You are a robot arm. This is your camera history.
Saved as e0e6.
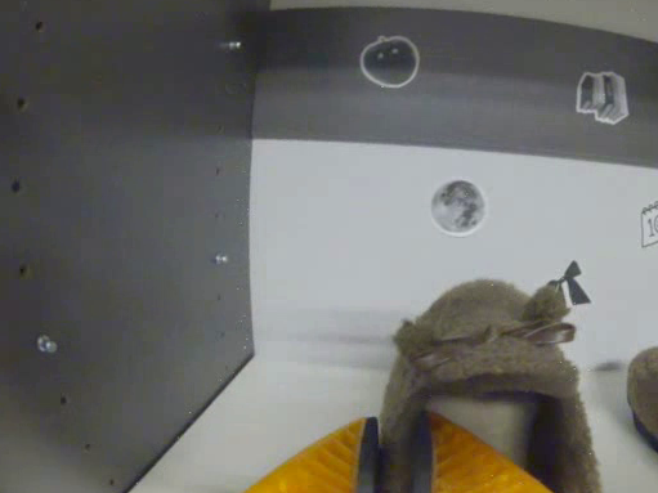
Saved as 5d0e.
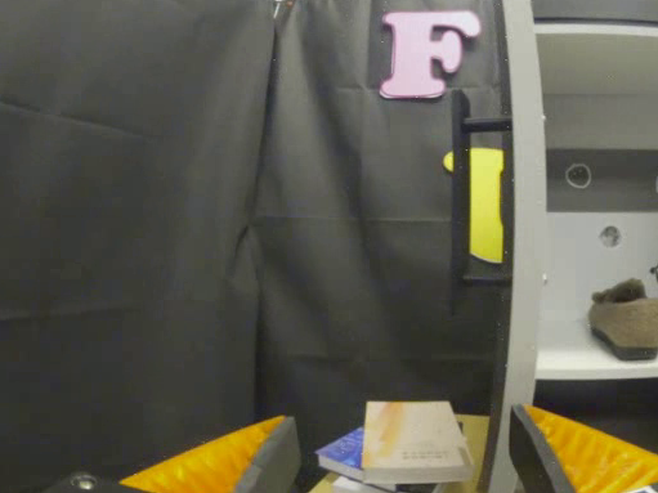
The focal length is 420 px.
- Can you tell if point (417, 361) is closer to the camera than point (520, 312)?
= no
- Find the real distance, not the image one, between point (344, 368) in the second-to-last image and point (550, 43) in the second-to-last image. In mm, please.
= 343
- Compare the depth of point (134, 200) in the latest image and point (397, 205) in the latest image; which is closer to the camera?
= point (134, 200) in the latest image
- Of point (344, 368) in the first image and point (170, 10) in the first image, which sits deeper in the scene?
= point (344, 368) in the first image
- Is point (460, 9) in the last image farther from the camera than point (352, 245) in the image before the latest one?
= yes
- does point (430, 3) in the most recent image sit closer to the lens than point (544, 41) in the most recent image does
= no
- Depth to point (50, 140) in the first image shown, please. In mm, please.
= 123
